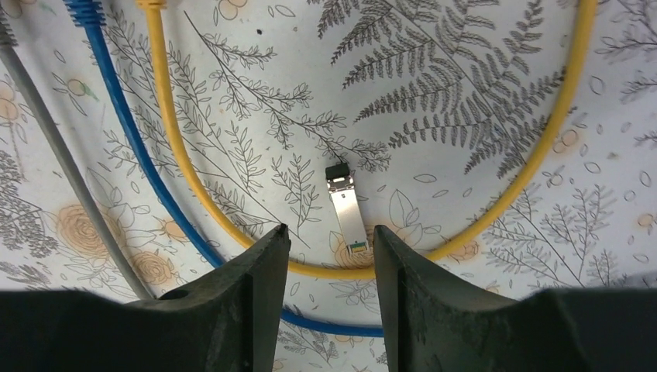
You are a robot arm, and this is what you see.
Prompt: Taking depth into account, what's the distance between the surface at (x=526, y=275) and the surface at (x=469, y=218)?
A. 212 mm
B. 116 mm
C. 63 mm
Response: C

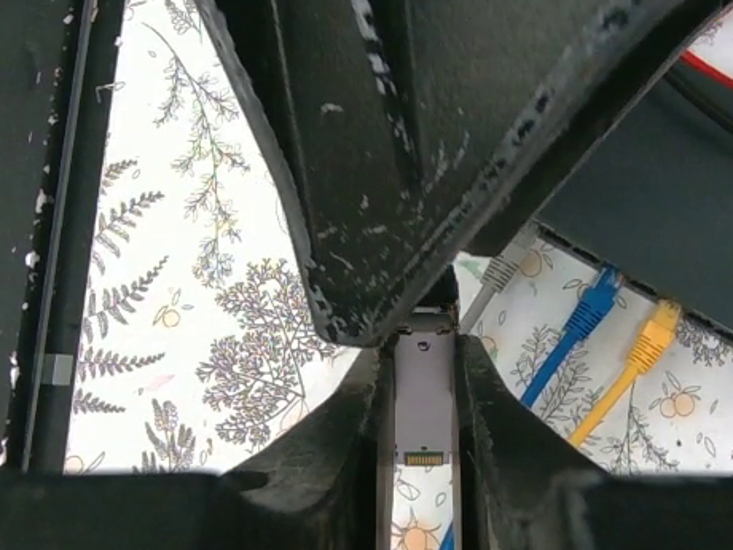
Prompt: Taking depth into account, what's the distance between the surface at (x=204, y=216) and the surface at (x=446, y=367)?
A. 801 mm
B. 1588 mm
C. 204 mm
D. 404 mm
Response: C

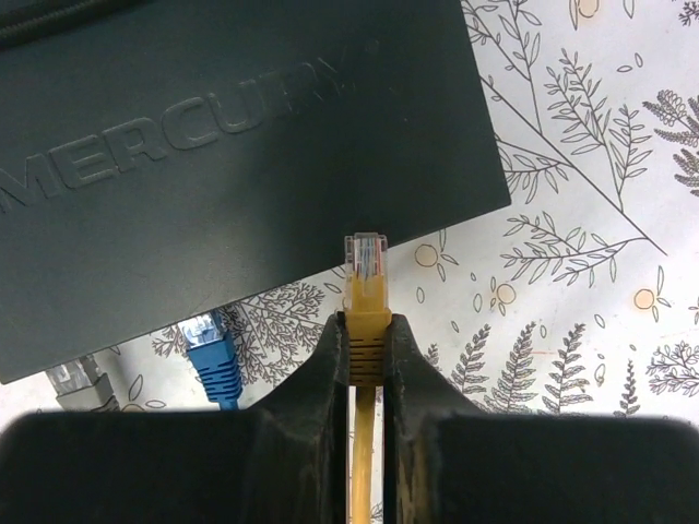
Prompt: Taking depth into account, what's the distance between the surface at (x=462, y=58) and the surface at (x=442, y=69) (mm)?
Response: 6 mm

